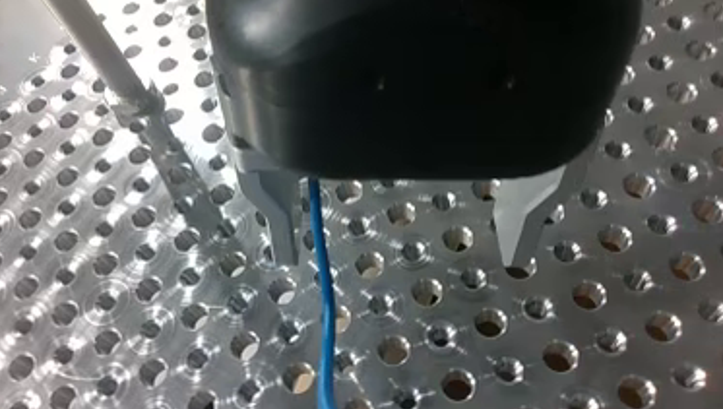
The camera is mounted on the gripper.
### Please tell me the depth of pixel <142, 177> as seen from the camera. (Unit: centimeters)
21.5 cm.

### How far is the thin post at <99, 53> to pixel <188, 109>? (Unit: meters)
0.036 m.

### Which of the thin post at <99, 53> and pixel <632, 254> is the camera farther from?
The thin post at <99, 53>.

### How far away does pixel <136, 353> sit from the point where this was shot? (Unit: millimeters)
179 mm.

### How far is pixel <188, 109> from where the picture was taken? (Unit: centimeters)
22.9 cm.

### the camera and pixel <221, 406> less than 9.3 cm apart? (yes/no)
No.

